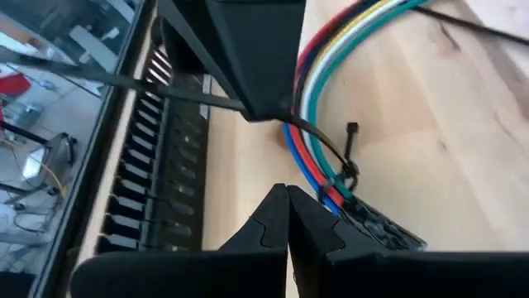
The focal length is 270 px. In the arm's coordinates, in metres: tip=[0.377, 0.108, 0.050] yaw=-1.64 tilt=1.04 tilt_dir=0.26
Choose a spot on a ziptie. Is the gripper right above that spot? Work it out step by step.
Ziptie: at (331, 149)
Where the gripper would land: (333, 234)
Offset right in the picture ≈ 0.010 m
Offset up in the picture ≈ 0.047 m
Picture right, in the arm's axes = (cos(yaw), sin(yaw)) = (cos(-1.64), sin(-1.64)) = (-0.069, -0.998)
Picture up, in the arm's axes = (-sin(yaw), cos(yaw)) = (0.998, -0.069)
Move = offset right × picture right + offset up × picture up = 0.010 × (-0.069, -0.998) + 0.047 × (0.998, -0.069) = (0.046, -0.013) m
Goal = tip + move = (0.377, 0.108) + (0.046, -0.013) = (0.423, 0.095) m
Distance to move = √(0.046² + (-0.013)²) = 0.048 m
Lined up (within 0.02 m)? 0.048 ≥ 0.02, so no
